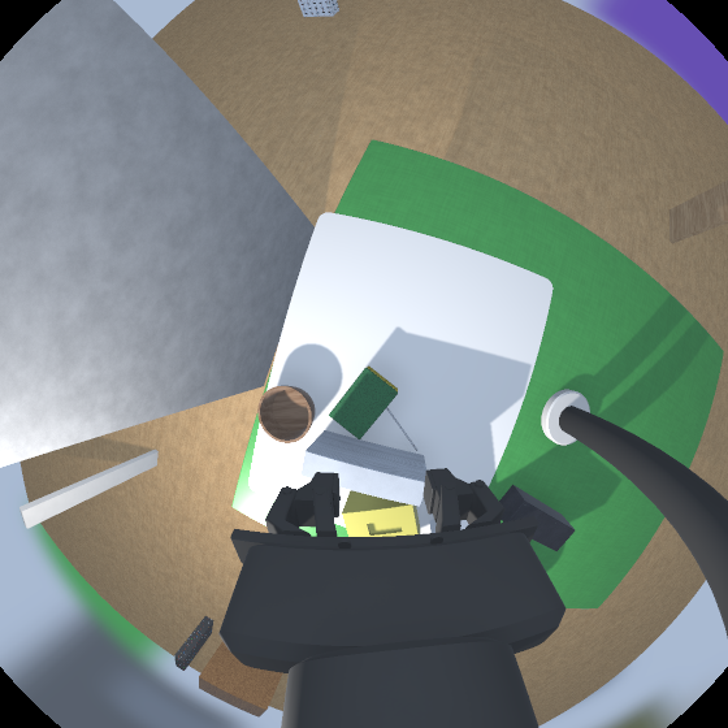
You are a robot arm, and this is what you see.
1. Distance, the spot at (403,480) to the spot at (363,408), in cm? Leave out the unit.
12
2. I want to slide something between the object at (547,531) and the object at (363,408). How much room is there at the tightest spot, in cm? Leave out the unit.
26
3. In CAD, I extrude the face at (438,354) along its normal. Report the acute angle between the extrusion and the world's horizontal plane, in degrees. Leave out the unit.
90
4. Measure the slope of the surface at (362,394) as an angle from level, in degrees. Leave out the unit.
0
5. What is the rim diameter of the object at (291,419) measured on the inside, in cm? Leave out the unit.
8
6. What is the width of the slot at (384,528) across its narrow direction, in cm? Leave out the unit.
2
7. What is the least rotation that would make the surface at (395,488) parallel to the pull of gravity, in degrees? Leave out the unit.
90
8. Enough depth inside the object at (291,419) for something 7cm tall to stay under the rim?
no
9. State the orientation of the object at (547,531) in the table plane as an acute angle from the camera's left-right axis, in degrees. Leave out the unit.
33
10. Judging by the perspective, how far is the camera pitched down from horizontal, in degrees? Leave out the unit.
82
